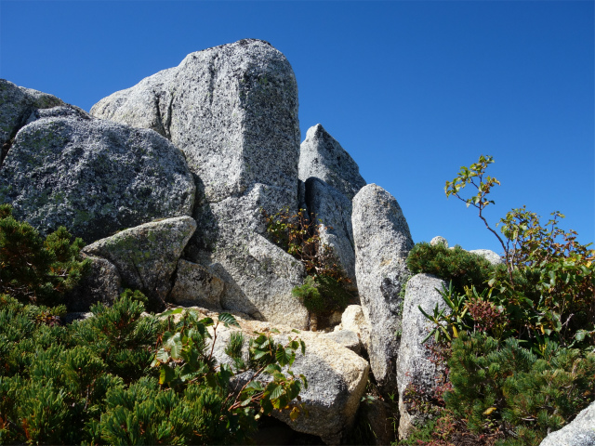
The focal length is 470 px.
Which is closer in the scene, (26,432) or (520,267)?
(26,432)

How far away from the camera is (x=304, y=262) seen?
10.8m

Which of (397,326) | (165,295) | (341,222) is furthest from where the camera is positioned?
(341,222)

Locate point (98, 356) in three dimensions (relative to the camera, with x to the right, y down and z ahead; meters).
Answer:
(-1.96, 1.31, 4.62)

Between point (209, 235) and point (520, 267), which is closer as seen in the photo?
point (520, 267)

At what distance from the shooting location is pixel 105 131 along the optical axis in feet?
36.7

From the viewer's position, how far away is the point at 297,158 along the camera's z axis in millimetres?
12156

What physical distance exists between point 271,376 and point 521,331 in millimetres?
3623

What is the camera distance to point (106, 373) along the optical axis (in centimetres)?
421

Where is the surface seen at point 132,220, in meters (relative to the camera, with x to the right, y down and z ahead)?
(-3.72, -0.05, 10.61)

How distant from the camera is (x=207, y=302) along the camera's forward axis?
10.0 metres

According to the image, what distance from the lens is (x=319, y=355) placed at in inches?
278

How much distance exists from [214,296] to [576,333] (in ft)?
22.2

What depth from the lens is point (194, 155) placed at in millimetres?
12023

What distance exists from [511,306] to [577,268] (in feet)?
3.22

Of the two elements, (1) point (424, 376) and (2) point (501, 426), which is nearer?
(2) point (501, 426)

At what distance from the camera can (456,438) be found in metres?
5.68

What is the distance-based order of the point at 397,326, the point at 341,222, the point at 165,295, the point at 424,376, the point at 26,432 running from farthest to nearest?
the point at 341,222 → the point at 165,295 → the point at 397,326 → the point at 424,376 → the point at 26,432

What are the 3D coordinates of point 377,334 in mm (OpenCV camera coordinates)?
(1422, 1980, 8320)

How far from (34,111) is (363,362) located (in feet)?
31.6

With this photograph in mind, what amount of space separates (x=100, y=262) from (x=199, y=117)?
15.9 ft

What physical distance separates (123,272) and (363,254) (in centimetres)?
475

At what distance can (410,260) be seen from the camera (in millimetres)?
7887
